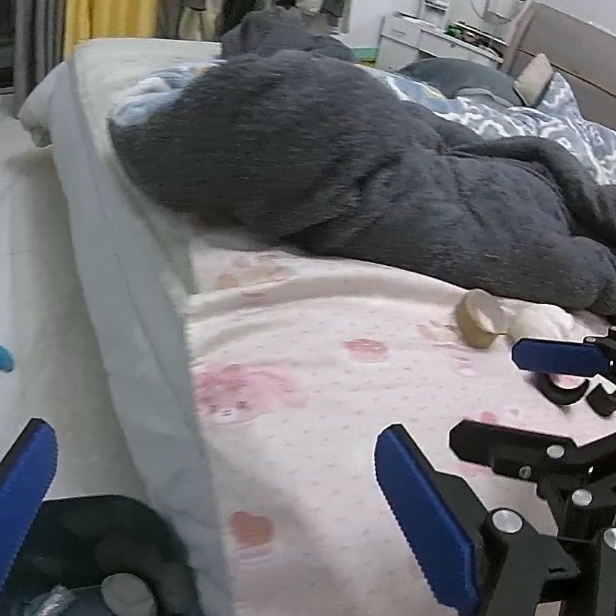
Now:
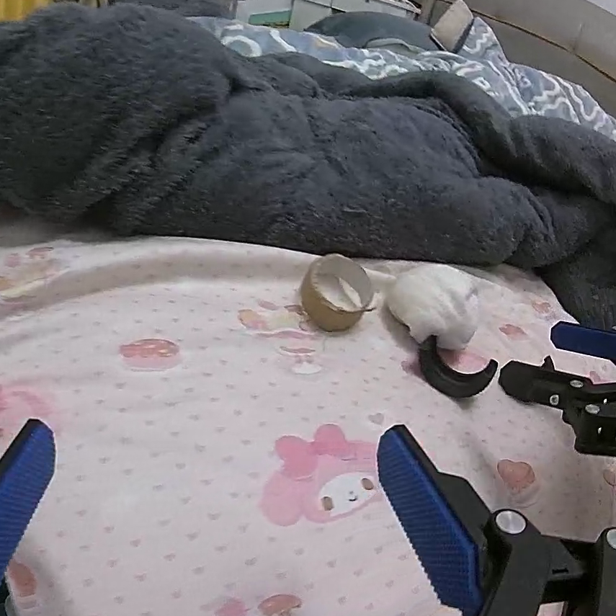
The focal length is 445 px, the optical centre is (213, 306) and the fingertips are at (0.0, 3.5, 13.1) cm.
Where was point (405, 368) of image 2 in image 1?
[526, 380]
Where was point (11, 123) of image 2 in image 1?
[263, 147]
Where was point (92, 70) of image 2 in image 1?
[330, 117]
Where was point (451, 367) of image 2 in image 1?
[555, 383]
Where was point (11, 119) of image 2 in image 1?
[263, 144]
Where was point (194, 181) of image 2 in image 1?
[384, 218]
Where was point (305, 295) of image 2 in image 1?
[460, 318]
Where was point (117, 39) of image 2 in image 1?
[346, 95]
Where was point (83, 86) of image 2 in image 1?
[323, 129]
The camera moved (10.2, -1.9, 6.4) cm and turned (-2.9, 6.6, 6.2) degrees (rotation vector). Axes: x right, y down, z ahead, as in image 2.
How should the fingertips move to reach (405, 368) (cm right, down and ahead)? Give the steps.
Same point in image 1: (526, 380)
Lens distortion: too large to triangulate
Depth by eye ≈ 25.3 cm
Right of the camera ≈ 11.8 cm
Down from the camera ≈ 3.8 cm
Offset = (right, down, depth) - fingertips = (11.8, 3.8, 25.3) - (0.0, 3.5, 13.1) = (11.8, 0.3, 12.2) cm
Would closing now pinch that exact spot? no
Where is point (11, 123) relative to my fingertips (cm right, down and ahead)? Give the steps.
Same point in image 1: (263, 147)
Lens distortion: too large to triangulate
Depth by eye ≈ 21.6 cm
Right of the camera ≈ -11.4 cm
Down from the camera ≈ -10.3 cm
Offset = (right, down, depth) - fingertips = (-11.4, -10.3, 21.6) - (0.0, 3.5, 13.1) = (-11.4, -13.8, 8.5) cm
Would closing now pinch that exact spot? no
